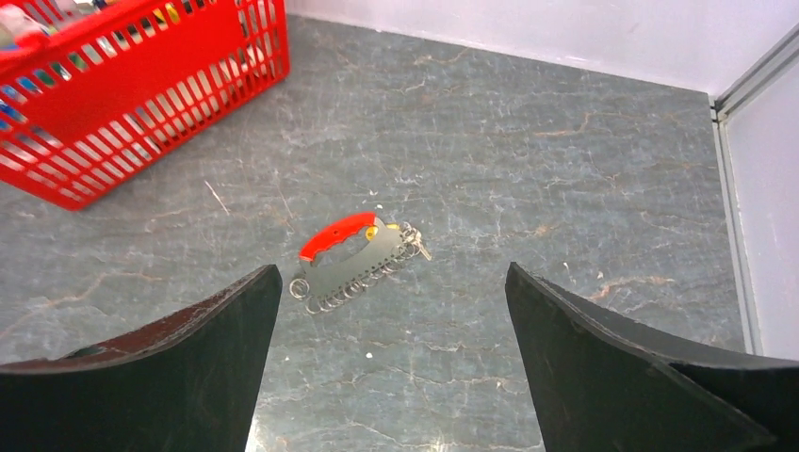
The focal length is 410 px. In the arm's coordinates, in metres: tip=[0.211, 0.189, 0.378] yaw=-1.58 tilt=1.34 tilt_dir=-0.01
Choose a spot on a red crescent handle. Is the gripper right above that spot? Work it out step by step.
Red crescent handle: at (345, 228)
Spot straight below the gripper: (392, 378)
Offset right in the image ≈ -0.064 m
Offset up in the image ≈ 0.194 m
Image right, in the arm's axes = (cos(yaw), sin(yaw)) = (cos(-1.58), sin(-1.58)) = (-0.009, -1.000)
Image up, in the arm's axes = (-sin(yaw), cos(yaw)) = (1.000, -0.009)
Move = offset right · image right + offset up · image up = -0.064 · (-0.009, -1.000) + 0.194 · (1.000, -0.009) = (0.195, 0.062) m
Target = tip + move = (0.211, 0.189) + (0.195, 0.062) = (0.406, 0.251) m
Distance to move = √(0.195² + 0.062²) = 0.205 m
Lined up (within 0.02 m)? 0.205 ≥ 0.02, so no
